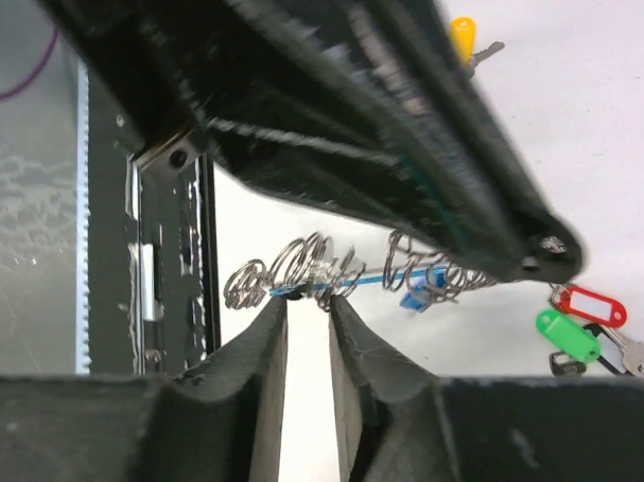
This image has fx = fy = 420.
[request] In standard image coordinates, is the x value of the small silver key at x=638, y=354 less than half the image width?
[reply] no
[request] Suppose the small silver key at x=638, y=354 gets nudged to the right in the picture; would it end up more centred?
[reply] no
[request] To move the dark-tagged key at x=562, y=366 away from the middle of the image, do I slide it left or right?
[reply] right
